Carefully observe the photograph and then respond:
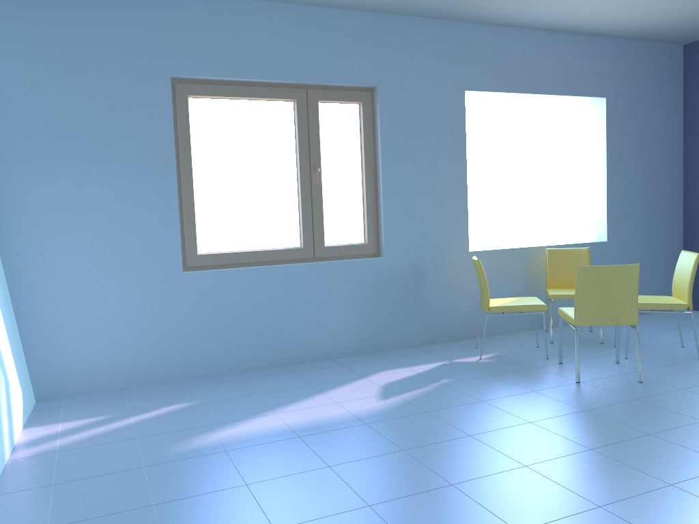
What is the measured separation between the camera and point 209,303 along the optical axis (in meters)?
4.03

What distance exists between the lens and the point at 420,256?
4663 millimetres

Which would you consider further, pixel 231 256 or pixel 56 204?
pixel 231 256

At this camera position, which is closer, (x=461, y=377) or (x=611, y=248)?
(x=461, y=377)

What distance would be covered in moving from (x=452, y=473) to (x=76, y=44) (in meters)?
3.21

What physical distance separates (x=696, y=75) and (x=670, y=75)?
0.71 ft

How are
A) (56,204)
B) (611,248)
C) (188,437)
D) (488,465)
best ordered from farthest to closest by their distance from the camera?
(611,248) → (56,204) → (188,437) → (488,465)

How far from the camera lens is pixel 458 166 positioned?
4.75m

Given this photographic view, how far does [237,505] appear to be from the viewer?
2223mm

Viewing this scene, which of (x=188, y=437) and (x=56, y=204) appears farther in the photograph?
(x=56, y=204)

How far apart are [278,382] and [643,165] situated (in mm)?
3936

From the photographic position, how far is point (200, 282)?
400 centimetres

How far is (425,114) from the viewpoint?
4.61m

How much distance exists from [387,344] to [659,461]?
2.35 m

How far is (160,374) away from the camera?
393 centimetres

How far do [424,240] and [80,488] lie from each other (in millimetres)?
2988

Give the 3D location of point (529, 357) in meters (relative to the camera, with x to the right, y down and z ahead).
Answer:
(1.25, 0.67, 4.22)

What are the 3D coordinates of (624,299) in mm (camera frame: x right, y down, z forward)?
(1603, 217, 3532)

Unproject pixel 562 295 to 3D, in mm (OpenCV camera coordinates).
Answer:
(1615, 251, 4584)

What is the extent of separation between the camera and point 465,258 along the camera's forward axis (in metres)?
4.83

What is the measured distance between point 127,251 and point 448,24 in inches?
114

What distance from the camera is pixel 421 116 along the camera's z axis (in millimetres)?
4595

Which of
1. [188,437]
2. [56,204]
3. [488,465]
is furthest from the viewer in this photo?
[56,204]
